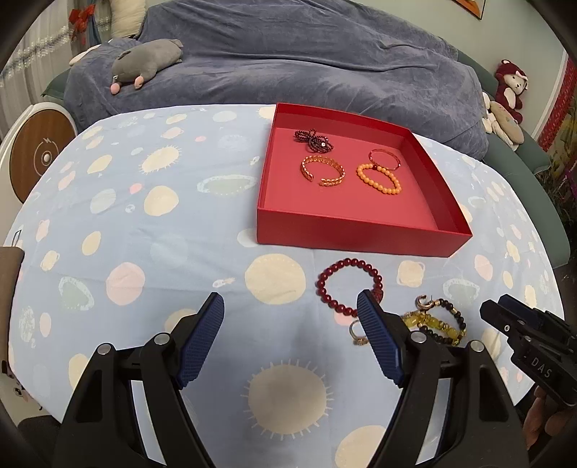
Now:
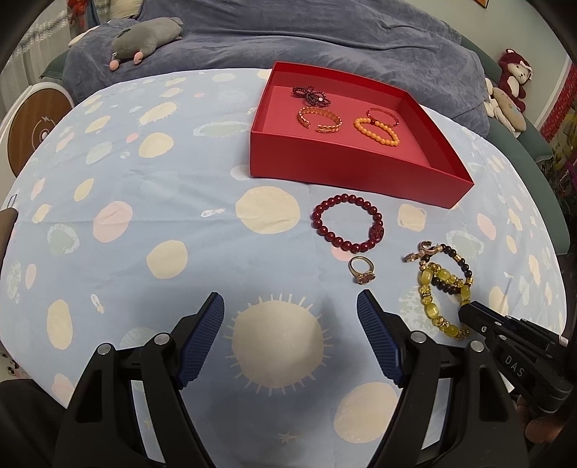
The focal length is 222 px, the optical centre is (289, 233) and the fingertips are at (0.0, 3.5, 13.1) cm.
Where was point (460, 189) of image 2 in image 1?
[459, 241]
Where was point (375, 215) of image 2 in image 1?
[376, 277]
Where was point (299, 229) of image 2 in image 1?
[304, 299]
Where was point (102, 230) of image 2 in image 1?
[116, 292]
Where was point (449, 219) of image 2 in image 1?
[446, 268]
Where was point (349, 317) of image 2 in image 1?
[349, 374]
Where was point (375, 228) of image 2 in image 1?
[375, 292]
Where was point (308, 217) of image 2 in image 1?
[313, 285]
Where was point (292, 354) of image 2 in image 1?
[299, 408]
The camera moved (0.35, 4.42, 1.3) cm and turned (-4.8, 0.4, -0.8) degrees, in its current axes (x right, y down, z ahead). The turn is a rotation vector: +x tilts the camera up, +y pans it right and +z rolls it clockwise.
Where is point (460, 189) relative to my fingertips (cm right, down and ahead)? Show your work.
In image 1: (459, 241)
Lens distortion: too large to triangulate
Estimated depth ≈ 18.9 cm
Right of the camera ≈ 19.0 cm
Down from the camera ≈ -4.9 cm
From the fingertips = (right, down, depth) - fingertips = (19.0, -4.9, 18.9) - (0.0, 3.5, 13.1) = (19.0, -8.4, 5.8) cm
Between the fingers? no
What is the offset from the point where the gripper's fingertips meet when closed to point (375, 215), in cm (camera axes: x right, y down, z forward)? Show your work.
In image 1: (376, 277)
Lens distortion: too large to triangulate
Estimated depth ≈ 19.3 cm
Right of the camera ≈ 8.0 cm
Down from the camera ≈ -1.7 cm
From the fingertips = (right, down, depth) - fingertips = (8.0, -1.7, 19.3) - (0.0, 3.5, 13.1) = (8.0, -5.2, 6.2) cm
Between the fingers? no
